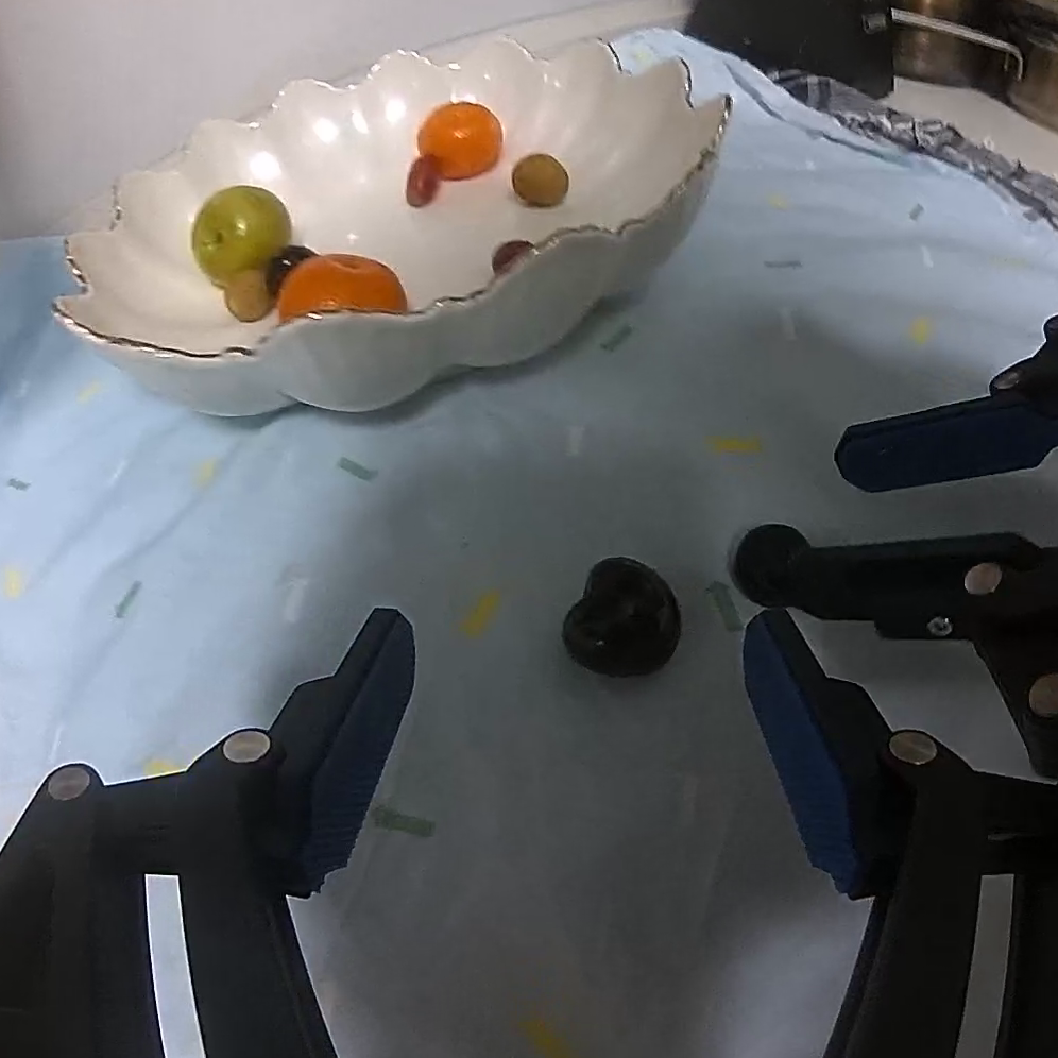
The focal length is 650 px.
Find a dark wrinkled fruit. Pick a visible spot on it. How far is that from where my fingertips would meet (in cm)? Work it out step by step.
Where the fingertips would meet: pixel (575, 621), depth ≈ 13.1 cm
Dark wrinkled fruit: pixel (624, 629), depth ≈ 14.2 cm
Ahead = object depth - fingertip depth = 14.2 - 13.1 = 1.1 cm
Right of the fingertips ≈ 1.1 cm
Down from the fingertips ≈ 0.5 cm
Straight-line distance = √(ahead² + right² + down²) = √(1.1² + 1.1² + 0.5²) = 1.6 cm
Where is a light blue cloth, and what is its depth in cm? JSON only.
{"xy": [612, 921], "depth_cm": 11.2}
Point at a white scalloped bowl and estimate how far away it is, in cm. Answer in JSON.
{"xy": [334, 149], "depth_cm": 32.2}
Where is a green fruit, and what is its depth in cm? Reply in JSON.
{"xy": [240, 226], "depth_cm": 24.5}
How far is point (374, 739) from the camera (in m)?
0.090
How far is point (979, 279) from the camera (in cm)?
24.8
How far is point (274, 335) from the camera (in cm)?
14.1
